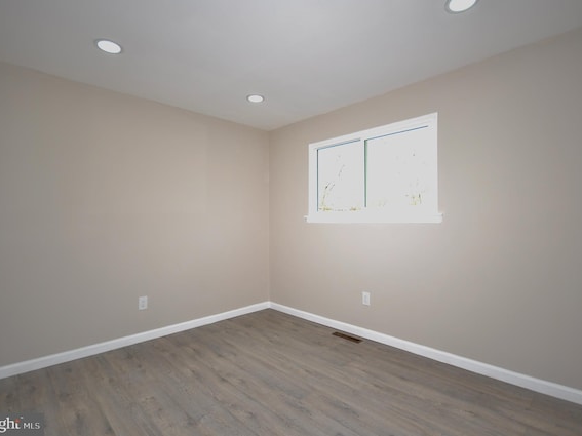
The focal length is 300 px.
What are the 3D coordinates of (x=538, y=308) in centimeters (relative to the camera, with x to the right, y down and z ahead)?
(174, 63, 207)

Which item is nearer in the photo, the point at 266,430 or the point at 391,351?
the point at 266,430

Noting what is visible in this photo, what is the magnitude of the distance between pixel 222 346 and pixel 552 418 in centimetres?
253

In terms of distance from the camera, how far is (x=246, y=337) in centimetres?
317

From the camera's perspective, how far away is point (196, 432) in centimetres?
177

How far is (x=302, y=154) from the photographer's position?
12.5 feet

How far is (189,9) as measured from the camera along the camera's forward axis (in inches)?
71.5

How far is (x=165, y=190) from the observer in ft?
10.8

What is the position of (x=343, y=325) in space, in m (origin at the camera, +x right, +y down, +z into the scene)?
(0.58, 1.18, 3.30)

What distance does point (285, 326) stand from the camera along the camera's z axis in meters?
3.47

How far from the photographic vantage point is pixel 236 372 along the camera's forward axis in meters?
2.44

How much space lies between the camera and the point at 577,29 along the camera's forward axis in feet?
6.28

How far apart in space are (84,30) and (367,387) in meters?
3.09

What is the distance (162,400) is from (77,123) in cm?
239

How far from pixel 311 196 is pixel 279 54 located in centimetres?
176

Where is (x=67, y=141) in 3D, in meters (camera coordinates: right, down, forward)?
(-1.92, -0.66, 2.70)

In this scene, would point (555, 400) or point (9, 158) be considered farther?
point (9, 158)

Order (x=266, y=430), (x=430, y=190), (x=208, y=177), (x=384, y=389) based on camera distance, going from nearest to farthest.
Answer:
(x=266, y=430) → (x=384, y=389) → (x=430, y=190) → (x=208, y=177)

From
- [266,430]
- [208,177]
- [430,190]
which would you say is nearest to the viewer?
[266,430]

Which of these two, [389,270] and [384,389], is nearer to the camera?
[384,389]

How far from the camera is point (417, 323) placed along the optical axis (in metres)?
2.70

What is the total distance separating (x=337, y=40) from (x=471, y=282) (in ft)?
6.87

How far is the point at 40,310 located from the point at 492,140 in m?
3.86
